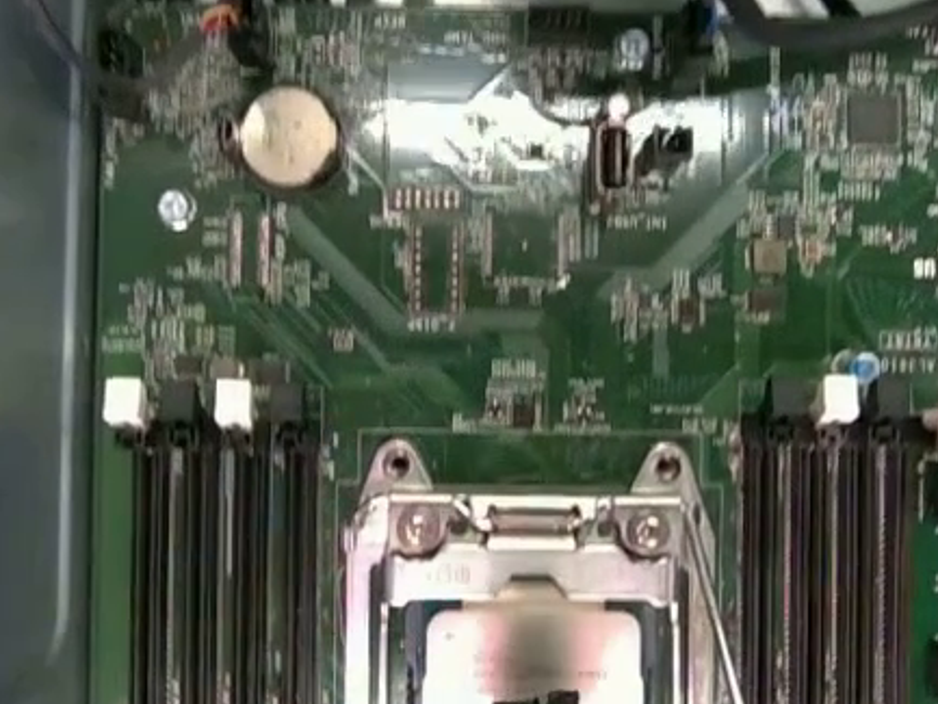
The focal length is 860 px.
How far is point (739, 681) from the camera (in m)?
0.175
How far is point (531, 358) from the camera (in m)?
0.178
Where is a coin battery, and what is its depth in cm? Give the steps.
Position in the image: (289, 137)
Edges: (252, 174), (324, 102)
Span in pixels = √((324 - 252)² + (174 - 102)²) = 102 px
Real span ≈ 2.0 cm
Depth = focal length · real span / span in pixels = 860 · 2.0 / 102 = 16.9 cm
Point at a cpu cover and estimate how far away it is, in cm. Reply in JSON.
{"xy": [527, 536], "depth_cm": 17.1}
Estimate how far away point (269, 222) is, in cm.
17.7
